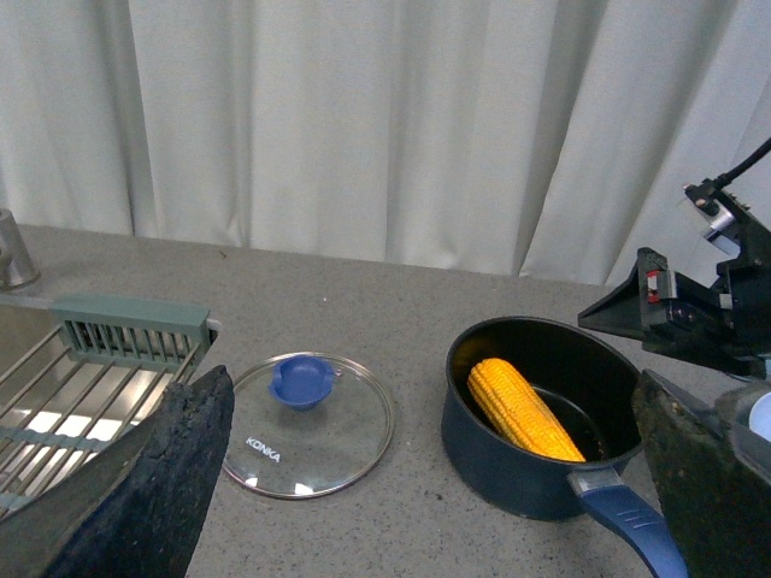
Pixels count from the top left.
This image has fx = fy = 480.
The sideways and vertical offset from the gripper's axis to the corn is 106 mm right and 224 mm down.
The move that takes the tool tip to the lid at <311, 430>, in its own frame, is 78 mm left, 266 mm down and 247 mm forward.
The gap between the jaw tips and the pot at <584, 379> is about 409 mm.
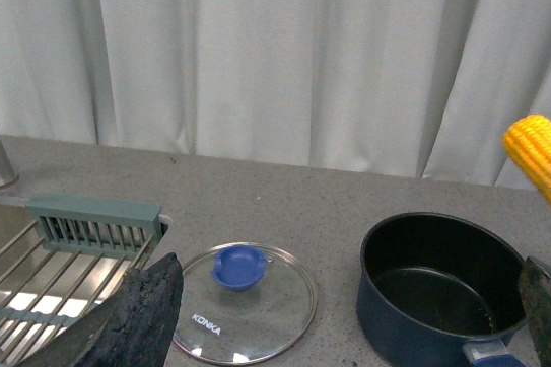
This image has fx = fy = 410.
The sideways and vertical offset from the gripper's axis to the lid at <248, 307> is 79 mm left and 267 mm down.
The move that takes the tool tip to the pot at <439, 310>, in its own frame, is 137 mm right, 275 mm down and 250 mm forward.
